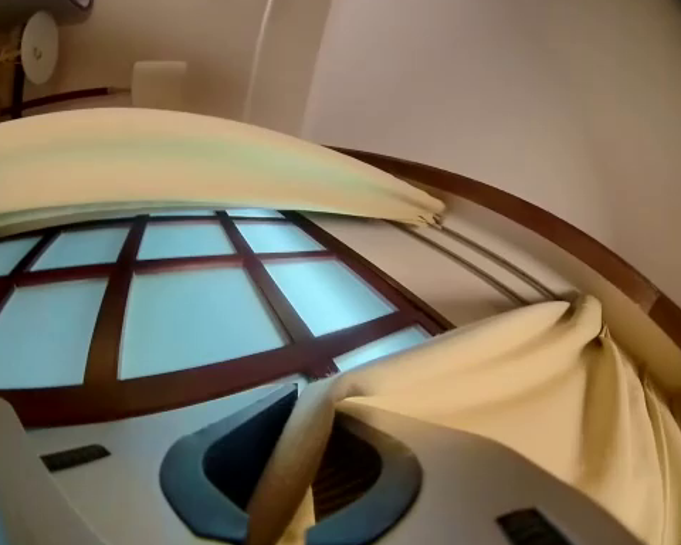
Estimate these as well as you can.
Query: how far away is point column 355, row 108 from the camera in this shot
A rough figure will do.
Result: Somewhere near 148 centimetres.
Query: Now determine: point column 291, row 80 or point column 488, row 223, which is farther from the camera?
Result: Point column 291, row 80.
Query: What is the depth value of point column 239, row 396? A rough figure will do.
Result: Point column 239, row 396 sits about 19 centimetres away.
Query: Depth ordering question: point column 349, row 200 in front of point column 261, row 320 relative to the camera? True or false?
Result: false
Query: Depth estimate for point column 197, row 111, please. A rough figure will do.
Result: Close to 136 centimetres.
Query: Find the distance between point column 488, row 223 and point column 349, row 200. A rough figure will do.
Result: Somewhere around 51 centimetres.
